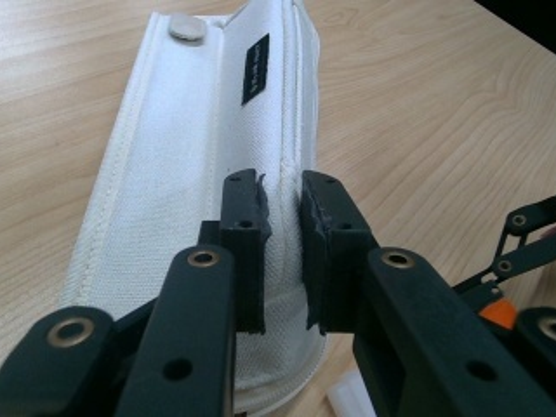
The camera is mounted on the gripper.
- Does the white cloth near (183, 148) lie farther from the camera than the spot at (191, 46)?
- No.
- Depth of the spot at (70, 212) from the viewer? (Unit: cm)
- Approximately 17.9 cm.
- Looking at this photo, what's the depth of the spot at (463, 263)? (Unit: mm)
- Approximately 242 mm.
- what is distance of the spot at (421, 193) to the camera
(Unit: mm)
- Approximately 266 mm.
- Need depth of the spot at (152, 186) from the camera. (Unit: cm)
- Approximately 18.9 cm.
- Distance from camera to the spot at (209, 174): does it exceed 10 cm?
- Yes.
